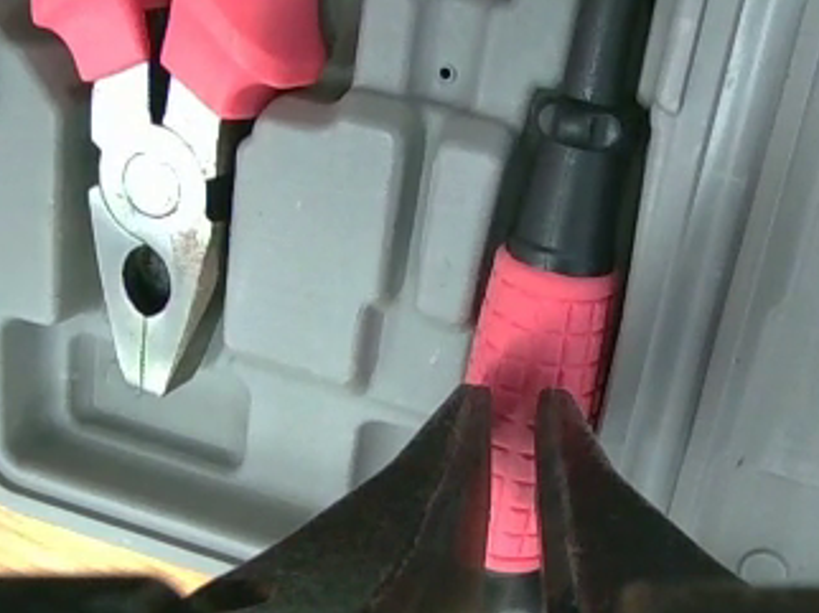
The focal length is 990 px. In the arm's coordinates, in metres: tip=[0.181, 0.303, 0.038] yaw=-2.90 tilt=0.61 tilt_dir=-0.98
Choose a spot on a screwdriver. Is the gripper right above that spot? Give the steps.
Screwdriver: at (548, 316)
Where the gripper would land: (512, 415)
Gap right in the image ~ 0.006 m
Gap up in the image ~ 0.016 m
Image right, in the arm's axes = (cos(yaw), sin(yaw)) = (cos(-2.90), sin(-2.90)) = (-0.971, -0.239)
Image up, in the arm's axes = (-sin(yaw), cos(yaw)) = (0.239, -0.971)
Move = gap right * image right + gap up * image up = 0.006 * (-0.971, -0.239) + 0.016 * (0.239, -0.971) = (-0.002, -0.017) m
Target = tip + move = (0.181, 0.303) + (-0.002, -0.017) = (0.179, 0.286) m
Distance to move = sqrt((-0.002)**2 + (-0.017)**2) = 0.017 m
Lined up (within 0.02 m)? 0.017 < 0.02, so yes
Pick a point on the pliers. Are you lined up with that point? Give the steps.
Pliers: at (232, 1)
Where the gripper would land: (512, 415)
Gap right in the image ~ -0.041 m
Gap up in the image ~ 0.060 m
Image right, in the arm's axes = (cos(yaw), sin(yaw)) = (cos(-2.90), sin(-2.90)) = (-0.971, -0.239)
Image up, in the arm's axes = (-sin(yaw), cos(yaw)) = (0.239, -0.971)
Move = gap right * image right + gap up * image up = -0.041 * (-0.971, -0.239) + 0.060 * (0.239, -0.971) = (0.054, -0.048) m
Target = tip + move = (0.181, 0.303) + (0.054, -0.048) = (0.235, 0.255) m
Distance to move = sqrt(0.054**2 + (-0.048)**2) = 0.072 m
Lined up (within 0.02 m)? 0.072 >= 0.02, so no
